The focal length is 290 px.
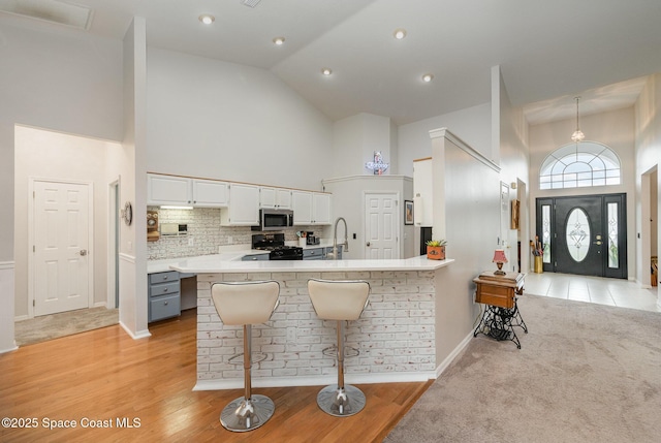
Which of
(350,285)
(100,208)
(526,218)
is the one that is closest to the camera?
(350,285)

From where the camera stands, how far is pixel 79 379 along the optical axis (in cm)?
261

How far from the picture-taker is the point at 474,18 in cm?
391

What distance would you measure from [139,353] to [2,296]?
62.9 inches

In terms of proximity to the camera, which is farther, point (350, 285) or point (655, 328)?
point (655, 328)

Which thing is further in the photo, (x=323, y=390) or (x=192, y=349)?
(x=192, y=349)

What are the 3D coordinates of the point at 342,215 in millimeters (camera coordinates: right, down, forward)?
(268, -140, 6527)

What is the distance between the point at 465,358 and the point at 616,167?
7431 mm

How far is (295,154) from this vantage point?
20.5ft

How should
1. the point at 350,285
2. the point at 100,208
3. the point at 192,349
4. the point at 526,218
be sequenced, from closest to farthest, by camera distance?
the point at 350,285
the point at 192,349
the point at 100,208
the point at 526,218

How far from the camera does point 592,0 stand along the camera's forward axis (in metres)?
3.43

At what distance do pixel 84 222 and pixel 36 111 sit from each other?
1.94m

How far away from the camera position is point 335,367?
253 cm

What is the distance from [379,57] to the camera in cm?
492

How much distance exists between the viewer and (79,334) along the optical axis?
3.64 metres

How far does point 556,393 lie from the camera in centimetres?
239

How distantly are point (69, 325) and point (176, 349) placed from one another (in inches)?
75.6

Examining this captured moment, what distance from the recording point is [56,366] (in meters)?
2.84

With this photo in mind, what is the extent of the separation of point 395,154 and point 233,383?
245 inches

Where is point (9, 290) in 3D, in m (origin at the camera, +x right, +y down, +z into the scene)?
(-3.50, 0.75, 3.15)

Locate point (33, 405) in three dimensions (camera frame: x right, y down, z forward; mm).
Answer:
(-2299, 1424, 2236)

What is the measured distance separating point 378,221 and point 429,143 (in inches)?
91.5

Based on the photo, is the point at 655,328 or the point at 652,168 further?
the point at 652,168
